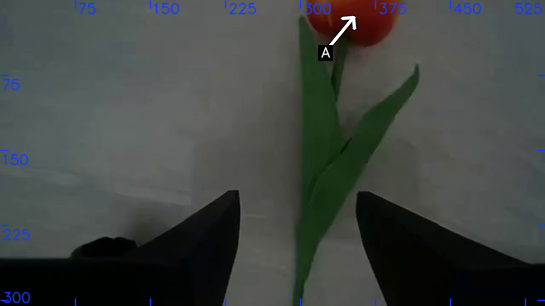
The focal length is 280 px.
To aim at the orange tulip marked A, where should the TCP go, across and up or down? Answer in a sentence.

You point straight at the orange tulip marked A after moving 0.7 inches right and 2.6 inches up.

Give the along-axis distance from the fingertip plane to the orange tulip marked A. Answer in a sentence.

Moving straight along its axis, the tool tip reaches the level of the orange tulip marked A after 0.6 inches.

